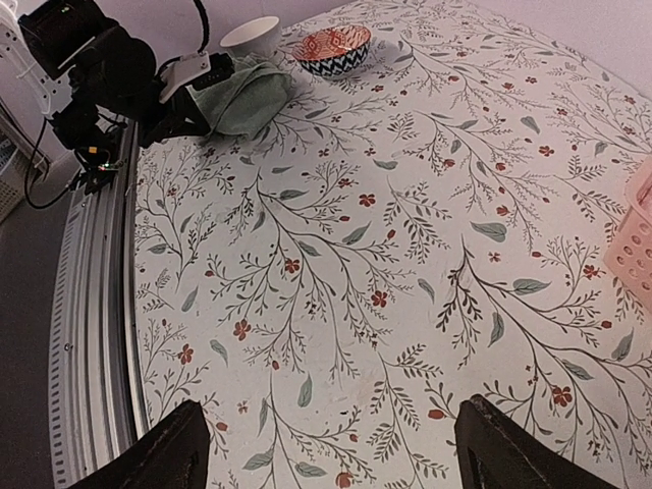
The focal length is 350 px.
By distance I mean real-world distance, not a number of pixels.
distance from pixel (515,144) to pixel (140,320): 44.5 cm.
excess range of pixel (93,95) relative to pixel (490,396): 7.6 cm.
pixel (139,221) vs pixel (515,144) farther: Pixel (139,221).
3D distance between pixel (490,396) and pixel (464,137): 26.4 cm.
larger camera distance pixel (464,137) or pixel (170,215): Pixel (170,215).
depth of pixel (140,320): 33.2 cm.
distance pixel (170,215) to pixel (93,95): 18.0 cm.
